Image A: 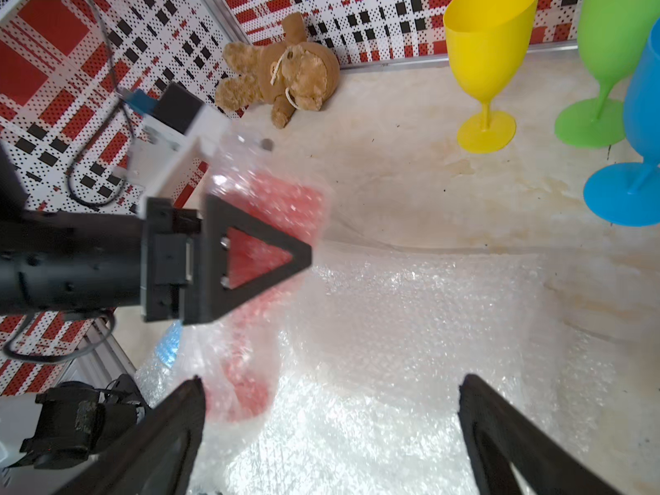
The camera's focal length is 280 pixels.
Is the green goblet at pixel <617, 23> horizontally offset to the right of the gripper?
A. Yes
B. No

A. Yes

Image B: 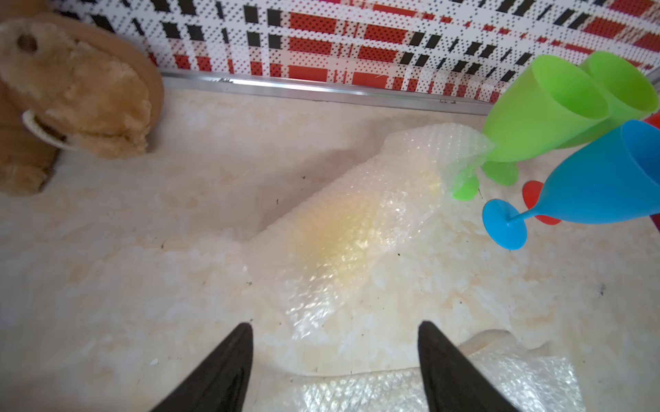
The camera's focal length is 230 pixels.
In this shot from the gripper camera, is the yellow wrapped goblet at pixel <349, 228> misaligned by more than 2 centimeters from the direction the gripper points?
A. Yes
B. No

A. Yes

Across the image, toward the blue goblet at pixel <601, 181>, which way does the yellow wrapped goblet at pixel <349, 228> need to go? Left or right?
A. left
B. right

B. right

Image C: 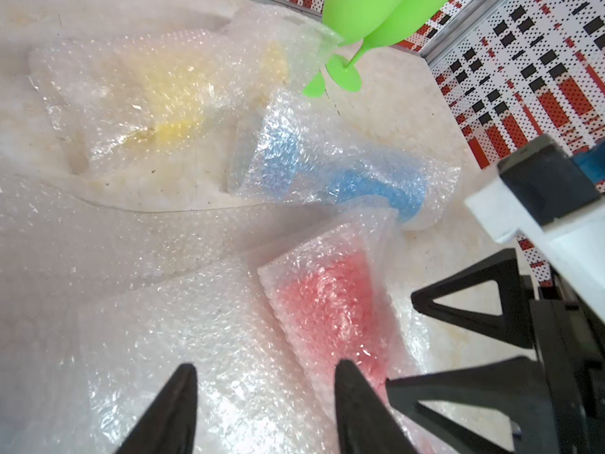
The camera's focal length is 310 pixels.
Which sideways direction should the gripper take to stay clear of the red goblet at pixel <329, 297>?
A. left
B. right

A. left

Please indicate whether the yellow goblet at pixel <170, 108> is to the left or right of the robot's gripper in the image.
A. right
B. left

B. left

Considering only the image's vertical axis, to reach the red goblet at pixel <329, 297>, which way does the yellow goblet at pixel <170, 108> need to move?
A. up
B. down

B. down

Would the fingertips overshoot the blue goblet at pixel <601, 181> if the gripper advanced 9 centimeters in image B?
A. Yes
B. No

B. No

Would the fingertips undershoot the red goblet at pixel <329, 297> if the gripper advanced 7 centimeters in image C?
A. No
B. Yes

B. Yes

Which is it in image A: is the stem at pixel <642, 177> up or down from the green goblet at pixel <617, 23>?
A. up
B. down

B. down

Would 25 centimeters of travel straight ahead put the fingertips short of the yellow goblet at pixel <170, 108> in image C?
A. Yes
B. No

B. No

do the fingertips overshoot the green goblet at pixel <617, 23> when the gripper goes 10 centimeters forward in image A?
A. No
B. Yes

A. No

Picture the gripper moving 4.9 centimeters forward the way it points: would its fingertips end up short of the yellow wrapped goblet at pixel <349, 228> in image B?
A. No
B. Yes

B. Yes

